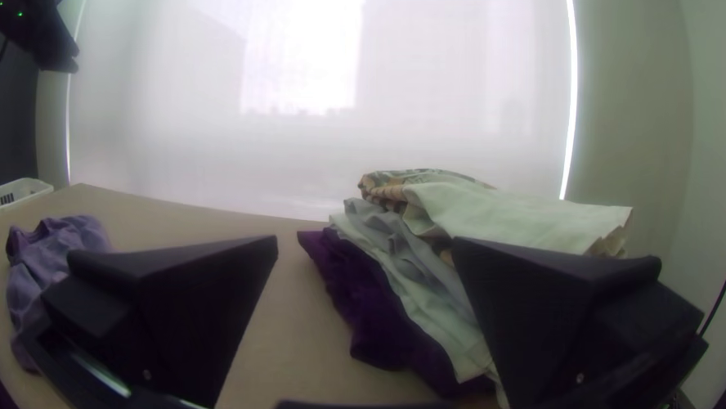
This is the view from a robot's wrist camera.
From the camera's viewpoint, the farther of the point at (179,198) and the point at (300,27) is the point at (179,198).
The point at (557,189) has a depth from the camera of 67.4 cm.
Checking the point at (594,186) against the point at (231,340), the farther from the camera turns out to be the point at (594,186).
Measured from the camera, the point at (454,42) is 57.2 cm away.
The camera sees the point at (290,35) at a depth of 57.4 cm.
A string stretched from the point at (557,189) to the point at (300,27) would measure 82.8 cm.
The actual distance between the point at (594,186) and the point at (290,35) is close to 88.8 cm.
